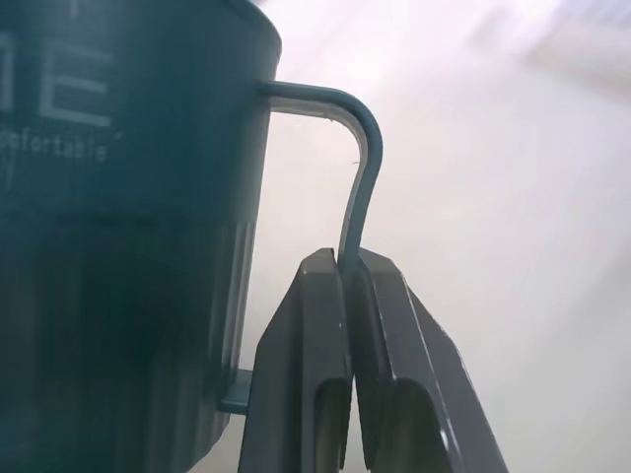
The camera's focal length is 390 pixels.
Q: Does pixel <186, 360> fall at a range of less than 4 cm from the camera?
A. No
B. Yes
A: A
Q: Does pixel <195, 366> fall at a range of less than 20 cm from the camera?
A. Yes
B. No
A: A
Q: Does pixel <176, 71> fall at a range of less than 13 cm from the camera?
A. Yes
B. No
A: A
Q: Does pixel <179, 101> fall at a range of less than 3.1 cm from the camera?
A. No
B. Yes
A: A
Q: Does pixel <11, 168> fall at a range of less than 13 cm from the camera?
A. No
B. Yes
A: B
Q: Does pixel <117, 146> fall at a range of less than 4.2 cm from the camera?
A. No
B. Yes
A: A
